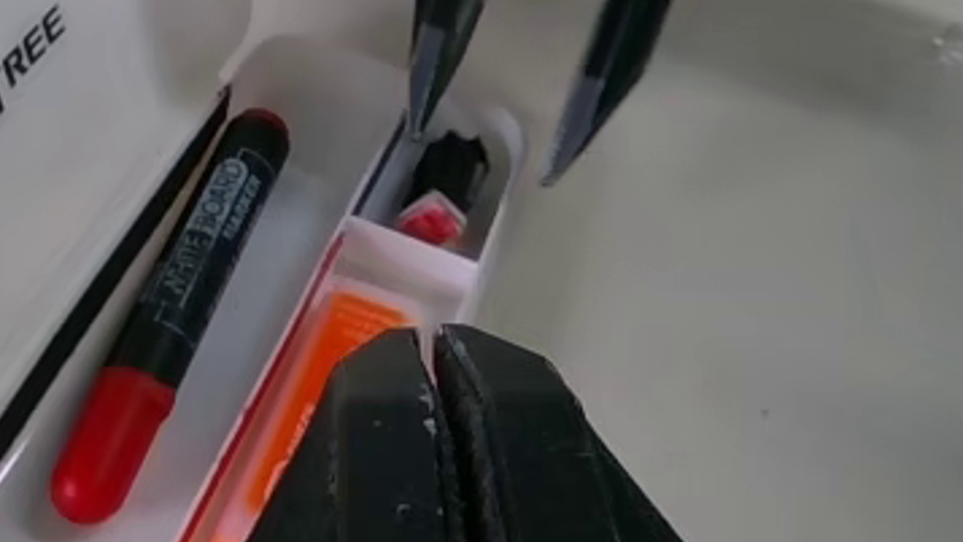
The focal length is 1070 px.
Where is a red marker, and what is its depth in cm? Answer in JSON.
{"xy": [130, 400], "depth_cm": 23.4}
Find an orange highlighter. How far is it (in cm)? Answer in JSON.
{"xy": [346, 319], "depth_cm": 25.9}
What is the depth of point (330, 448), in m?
0.074
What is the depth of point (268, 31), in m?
0.343
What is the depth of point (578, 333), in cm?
28.9
